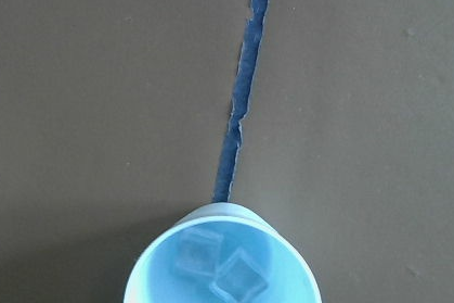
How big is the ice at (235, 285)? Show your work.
Real span ≈ 2.5 cm
Edge pixels: (222, 299), (255, 264)
Span in pixels = √((255 − 222)² + (299 − 264)²) = 48 px
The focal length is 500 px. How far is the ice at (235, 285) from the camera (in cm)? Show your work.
Distance = focal length × real span ÷ span in pixels = 500 × 2.5 ÷ 48 = 26.0 cm
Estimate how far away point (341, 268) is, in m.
0.268
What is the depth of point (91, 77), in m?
0.283
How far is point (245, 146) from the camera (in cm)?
27.3
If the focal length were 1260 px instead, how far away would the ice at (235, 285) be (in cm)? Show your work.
Distance = focal length × real span ÷ span in pixels = 1260 × 2.5 ÷ 48 = 65.6 cm
